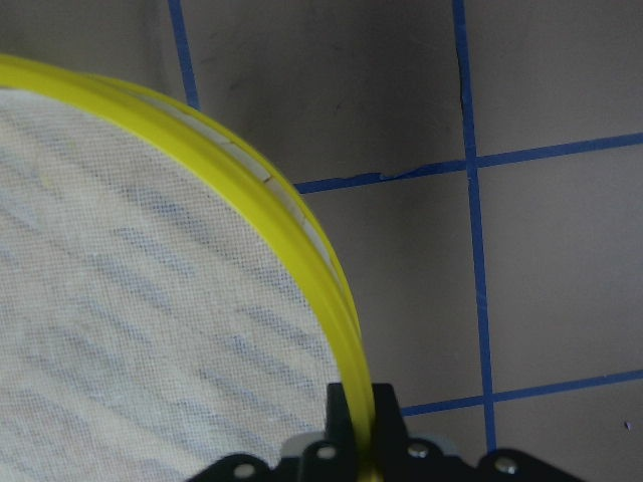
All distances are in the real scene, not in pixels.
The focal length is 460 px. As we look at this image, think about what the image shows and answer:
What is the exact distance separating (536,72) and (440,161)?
0.112 meters

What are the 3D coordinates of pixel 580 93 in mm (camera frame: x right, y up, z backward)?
(225, 129, -413)

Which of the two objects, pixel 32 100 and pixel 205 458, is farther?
pixel 205 458

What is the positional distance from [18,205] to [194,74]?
28.2cm

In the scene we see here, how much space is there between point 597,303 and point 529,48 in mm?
252

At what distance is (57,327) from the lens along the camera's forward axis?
6.29 inches

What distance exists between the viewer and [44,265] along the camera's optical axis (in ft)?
0.501

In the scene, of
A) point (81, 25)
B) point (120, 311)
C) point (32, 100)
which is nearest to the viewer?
point (32, 100)

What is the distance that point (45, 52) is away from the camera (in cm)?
38.7

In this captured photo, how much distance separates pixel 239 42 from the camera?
0.392 m

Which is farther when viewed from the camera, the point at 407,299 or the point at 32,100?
the point at 407,299

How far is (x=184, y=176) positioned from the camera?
14.2 cm

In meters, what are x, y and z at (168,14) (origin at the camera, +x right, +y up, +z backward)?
(-0.133, 0.186, -0.385)

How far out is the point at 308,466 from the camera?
10.8 centimetres

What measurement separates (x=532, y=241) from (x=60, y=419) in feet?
1.323

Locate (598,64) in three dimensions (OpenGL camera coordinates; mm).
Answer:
(239, 153, -408)

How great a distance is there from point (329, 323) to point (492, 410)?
418mm

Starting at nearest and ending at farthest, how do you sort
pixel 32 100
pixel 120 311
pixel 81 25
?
1. pixel 32 100
2. pixel 120 311
3. pixel 81 25

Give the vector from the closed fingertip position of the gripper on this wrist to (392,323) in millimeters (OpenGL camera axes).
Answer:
(52, -23, -290)

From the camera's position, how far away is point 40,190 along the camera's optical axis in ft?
0.471

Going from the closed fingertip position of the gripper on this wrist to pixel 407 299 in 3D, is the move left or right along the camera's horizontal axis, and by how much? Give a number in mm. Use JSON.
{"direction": "right", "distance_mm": 66}

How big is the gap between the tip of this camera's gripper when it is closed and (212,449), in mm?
53

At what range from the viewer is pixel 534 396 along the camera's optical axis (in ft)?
1.550

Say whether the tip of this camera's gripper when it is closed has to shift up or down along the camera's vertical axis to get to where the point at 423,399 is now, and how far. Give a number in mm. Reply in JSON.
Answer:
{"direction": "down", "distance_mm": 103}

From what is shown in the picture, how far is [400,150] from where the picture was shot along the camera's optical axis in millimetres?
416

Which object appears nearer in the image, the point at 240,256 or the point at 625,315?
the point at 240,256

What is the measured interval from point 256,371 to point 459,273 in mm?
325
